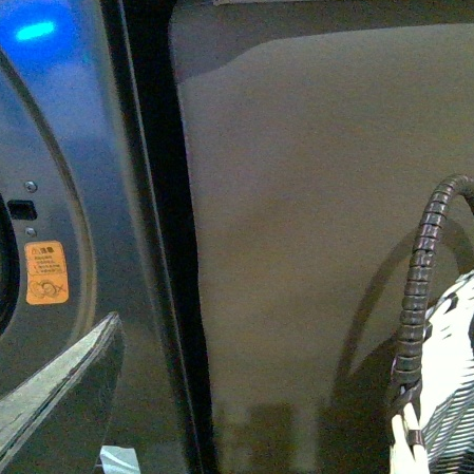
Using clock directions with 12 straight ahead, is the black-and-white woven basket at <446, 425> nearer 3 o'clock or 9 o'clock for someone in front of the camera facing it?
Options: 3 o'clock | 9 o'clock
9 o'clock
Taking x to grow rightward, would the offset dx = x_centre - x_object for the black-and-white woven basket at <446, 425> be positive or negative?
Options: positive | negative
negative
